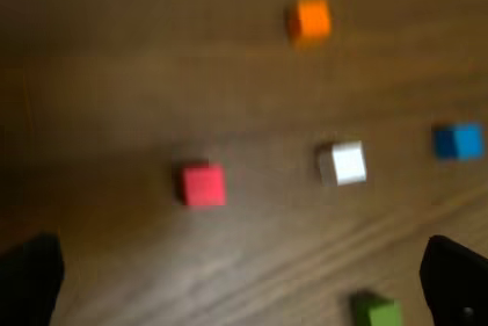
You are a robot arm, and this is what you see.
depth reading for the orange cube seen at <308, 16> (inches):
12
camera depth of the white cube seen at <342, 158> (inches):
11
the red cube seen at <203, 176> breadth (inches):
1
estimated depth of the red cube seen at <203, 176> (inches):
10
